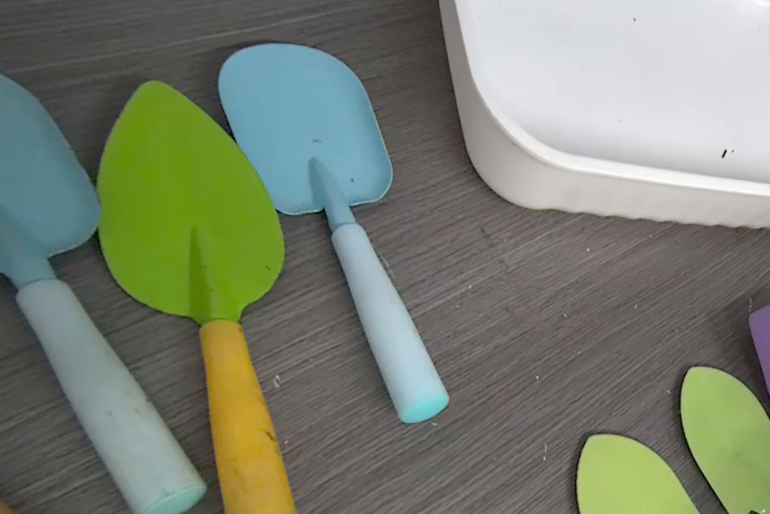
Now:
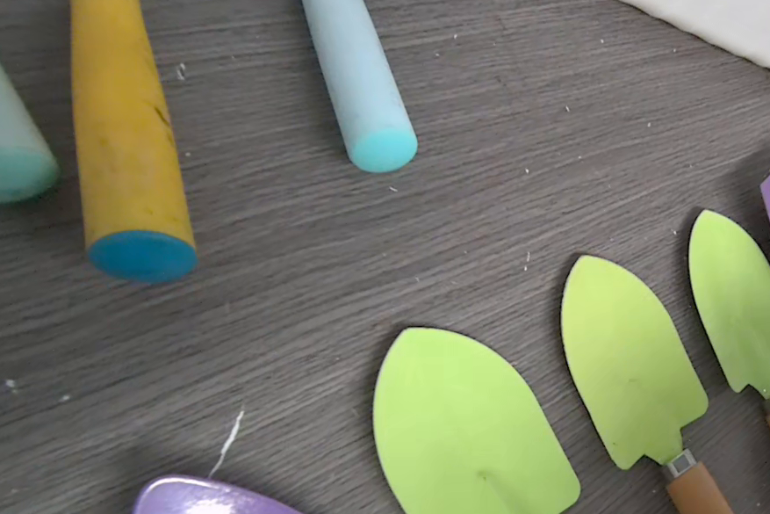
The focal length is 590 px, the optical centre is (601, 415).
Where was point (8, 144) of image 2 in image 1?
[177, 488]
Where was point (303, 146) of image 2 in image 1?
[365, 410]
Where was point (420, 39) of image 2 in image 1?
[444, 299]
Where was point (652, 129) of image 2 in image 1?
[639, 310]
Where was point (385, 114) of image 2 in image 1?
[423, 387]
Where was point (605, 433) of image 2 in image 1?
out of view
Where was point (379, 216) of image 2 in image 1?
[426, 449]
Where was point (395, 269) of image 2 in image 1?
[441, 487]
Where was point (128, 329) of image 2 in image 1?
out of view
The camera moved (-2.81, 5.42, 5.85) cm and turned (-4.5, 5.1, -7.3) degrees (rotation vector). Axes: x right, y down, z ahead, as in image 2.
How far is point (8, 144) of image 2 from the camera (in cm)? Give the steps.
Match in image 1: (177, 488)
Lens distortion: small, but non-square pixels can throw off triangulation
Depth ~ 15.8 cm
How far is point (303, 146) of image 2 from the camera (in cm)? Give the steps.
Match in image 1: (365, 410)
Lens distortion: small, but non-square pixels can throw off triangulation
Depth ~ 22.5 cm
